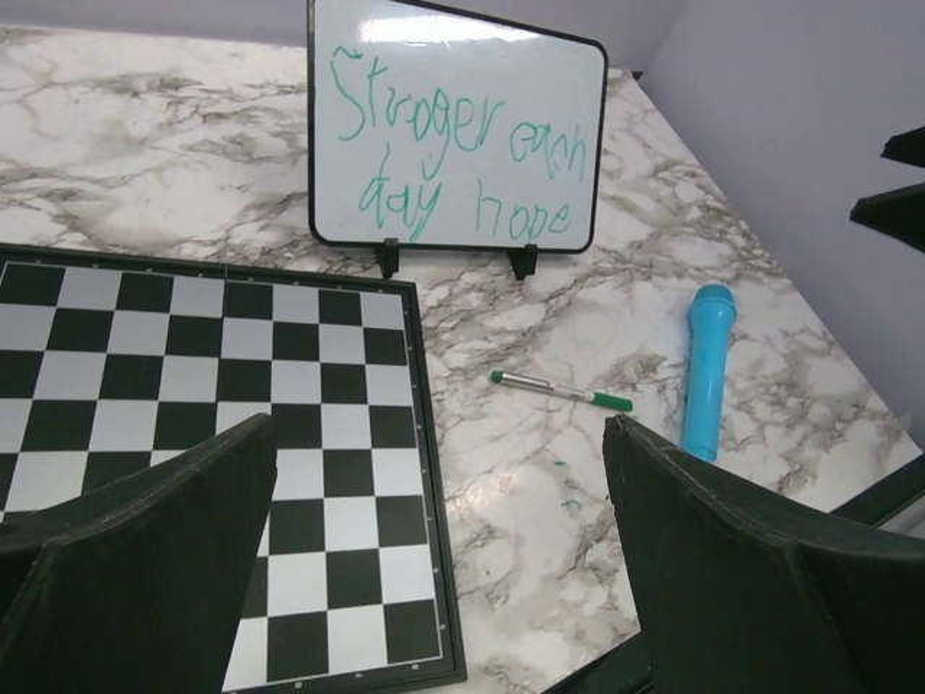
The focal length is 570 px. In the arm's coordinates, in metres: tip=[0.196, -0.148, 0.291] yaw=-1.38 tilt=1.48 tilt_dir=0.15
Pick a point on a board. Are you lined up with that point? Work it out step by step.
Board: pixel (133, 357)
Spot straight below the gripper: (318, 603)
Offset right in the image ≈ -0.147 m
Offset up in the image ≈ 0.149 m
Image right, in the arm's axes = (cos(yaw), sin(yaw)) = (cos(-1.38), sin(-1.38)) = (0.190, -0.982)
Image up, in the arm's axes = (-sin(yaw), cos(yaw)) = (0.982, 0.190)
Move = offset right * image right + offset up * image up = -0.147 * (0.190, -0.982) + 0.149 * (0.982, 0.190) = (0.118, 0.173) m
Goal = tip + move = (0.196, -0.148) + (0.118, 0.173) = (0.314, 0.025) m
Length of the move = sqrt(0.118^2 + 0.173^2) = 0.209 m
Lined up (within 0.02 m)? 0.209 >= 0.02, so no
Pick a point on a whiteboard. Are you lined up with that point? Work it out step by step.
Whiteboard: pixel (454, 123)
Spot straight below the gripper: (318, 603)
Offset right in the image ≈ 0.056 m
Offset up in the image ≈ 0.396 m
Image right, in the arm's axes = (cos(yaw), sin(yaw)) = (cos(-1.38), sin(-1.38)) = (0.190, -0.982)
Image up, in the arm's axes = (-sin(yaw), cos(yaw)) = (0.982, 0.190)
Move = offset right * image right + offset up * image up = 0.056 * (0.190, -0.982) + 0.396 * (0.982, 0.190) = (0.400, 0.020) m
Goal = tip + move = (0.196, -0.148) + (0.400, 0.020) = (0.596, -0.128) m
Length of the move = sqrt(0.400^2 + 0.020^2) = 0.400 m
Lined up (within 0.02 m)? 0.400 >= 0.02, so no
